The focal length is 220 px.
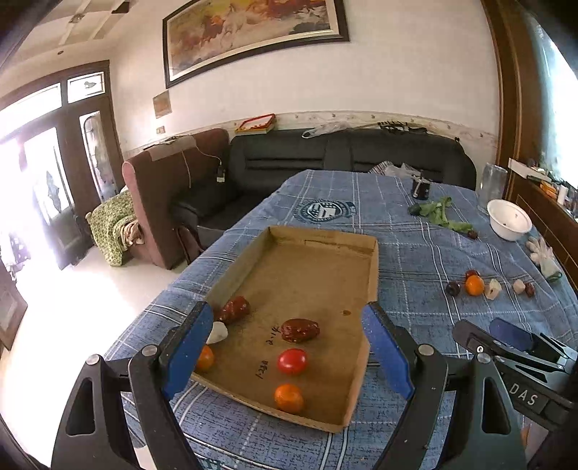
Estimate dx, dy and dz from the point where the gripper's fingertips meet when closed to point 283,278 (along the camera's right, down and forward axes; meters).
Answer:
(-0.007, 0.020, 0.213)

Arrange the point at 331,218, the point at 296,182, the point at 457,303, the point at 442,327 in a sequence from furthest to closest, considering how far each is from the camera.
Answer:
the point at 296,182 → the point at 331,218 → the point at 457,303 → the point at 442,327

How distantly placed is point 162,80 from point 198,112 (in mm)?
735

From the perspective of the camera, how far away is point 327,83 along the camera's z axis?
1.312m

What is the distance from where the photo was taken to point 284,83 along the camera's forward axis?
4.651 feet

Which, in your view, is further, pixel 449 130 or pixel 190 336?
pixel 449 130

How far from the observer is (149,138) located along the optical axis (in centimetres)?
218.6

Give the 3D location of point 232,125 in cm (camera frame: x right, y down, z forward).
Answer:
(-49.7, -105.8, 176.1)

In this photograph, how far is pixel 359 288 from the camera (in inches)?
12.22

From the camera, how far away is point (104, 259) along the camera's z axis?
182.3cm

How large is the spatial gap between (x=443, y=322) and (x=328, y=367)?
0.172 metres

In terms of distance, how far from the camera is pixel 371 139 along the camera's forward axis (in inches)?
49.38

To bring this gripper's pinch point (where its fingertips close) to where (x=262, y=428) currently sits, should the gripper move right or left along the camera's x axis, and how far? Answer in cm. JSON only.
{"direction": "left", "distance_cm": 2.3}

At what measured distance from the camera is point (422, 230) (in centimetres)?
41.1

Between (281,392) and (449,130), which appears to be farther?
(449,130)

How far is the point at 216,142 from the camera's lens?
5.458 ft

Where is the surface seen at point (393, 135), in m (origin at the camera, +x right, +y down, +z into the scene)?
(0.686, -0.705, 1.210)

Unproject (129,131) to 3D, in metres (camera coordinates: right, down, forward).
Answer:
(-2.225, -1.560, 2.229)

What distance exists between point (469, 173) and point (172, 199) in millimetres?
2046

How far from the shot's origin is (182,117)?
1.882 metres

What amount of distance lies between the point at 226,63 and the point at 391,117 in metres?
1.443

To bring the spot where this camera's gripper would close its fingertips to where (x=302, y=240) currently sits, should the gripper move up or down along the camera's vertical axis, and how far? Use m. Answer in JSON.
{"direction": "up", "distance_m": 0.040}

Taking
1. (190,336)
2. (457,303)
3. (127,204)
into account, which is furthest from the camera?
(127,204)

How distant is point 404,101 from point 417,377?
1.720 m

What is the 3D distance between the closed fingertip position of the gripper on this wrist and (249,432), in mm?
142

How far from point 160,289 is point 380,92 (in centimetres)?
213.2

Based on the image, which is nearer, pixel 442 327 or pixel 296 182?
pixel 442 327
